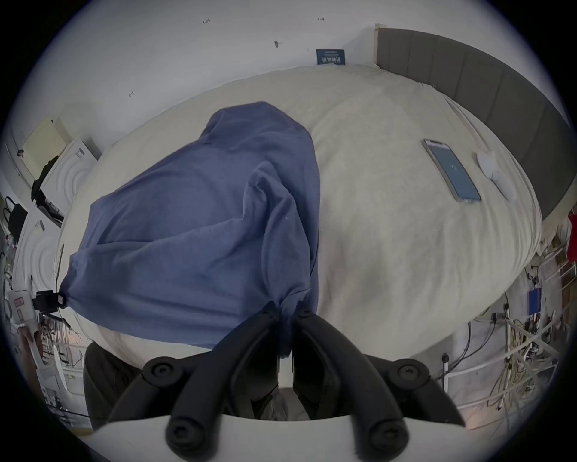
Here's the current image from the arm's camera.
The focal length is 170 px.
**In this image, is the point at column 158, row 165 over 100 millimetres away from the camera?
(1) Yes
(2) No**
(1)

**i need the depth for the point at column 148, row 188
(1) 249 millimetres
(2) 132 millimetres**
(1)

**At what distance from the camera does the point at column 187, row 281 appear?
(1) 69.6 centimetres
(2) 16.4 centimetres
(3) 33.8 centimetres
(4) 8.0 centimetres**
(2)

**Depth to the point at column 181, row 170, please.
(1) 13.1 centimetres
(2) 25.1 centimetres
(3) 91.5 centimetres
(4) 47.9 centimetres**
(2)

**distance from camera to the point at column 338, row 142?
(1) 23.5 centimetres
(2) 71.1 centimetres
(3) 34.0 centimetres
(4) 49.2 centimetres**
(1)

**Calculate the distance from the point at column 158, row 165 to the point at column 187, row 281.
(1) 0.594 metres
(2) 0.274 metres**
(2)

